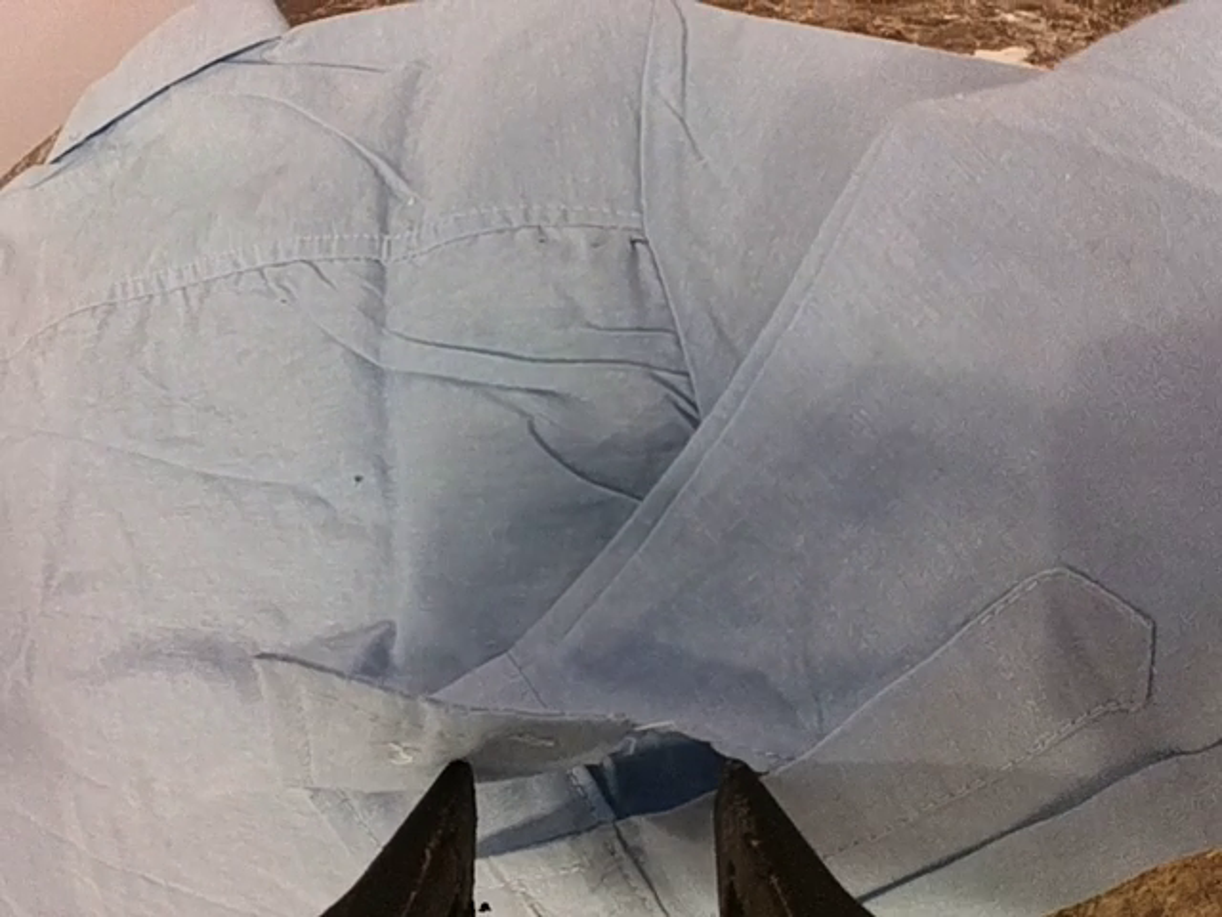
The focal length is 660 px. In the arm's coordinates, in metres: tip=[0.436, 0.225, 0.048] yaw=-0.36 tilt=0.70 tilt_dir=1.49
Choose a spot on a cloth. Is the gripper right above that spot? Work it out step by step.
Cloth: at (531, 390)
Spot straight below the gripper: (622, 762)
Gap right in the picture ≈ -0.018 m
Gap up in the picture ≈ 0.074 m
Picture right, in the arm's axes = (cos(yaw), sin(yaw)) = (cos(-0.36), sin(-0.36)) = (0.936, -0.352)
Picture up, in the arm's axes = (-sin(yaw), cos(yaw)) = (0.352, 0.936)
Move = gap right · picture right + gap up · picture up = -0.018 · (0.936, -0.352) + 0.074 · (0.352, 0.936) = (0.009, 0.076) m
Target = tip + move = (0.436, 0.225) + (0.009, 0.076) = (0.445, 0.301) m
Length of the move = √(0.009² + 0.076²) = 0.077 m
Lined up (within 0.02 m)? 0.077 ≥ 0.02, so no
